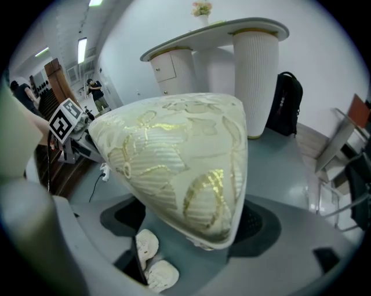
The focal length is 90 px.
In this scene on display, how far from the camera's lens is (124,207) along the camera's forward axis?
7.8 cm
